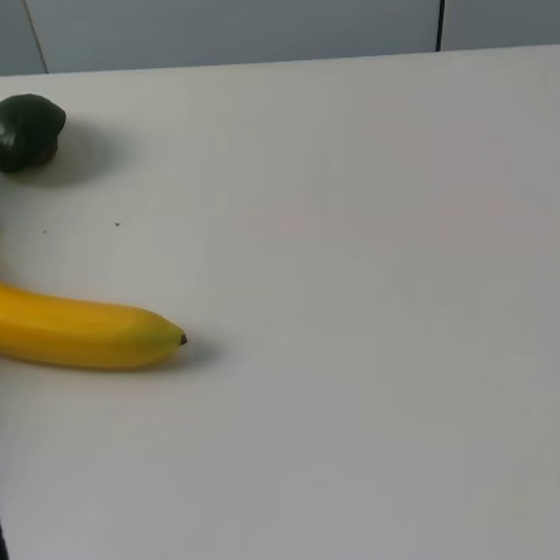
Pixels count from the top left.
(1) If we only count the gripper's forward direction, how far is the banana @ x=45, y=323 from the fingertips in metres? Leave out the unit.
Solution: 0.29
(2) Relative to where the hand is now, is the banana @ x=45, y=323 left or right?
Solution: left
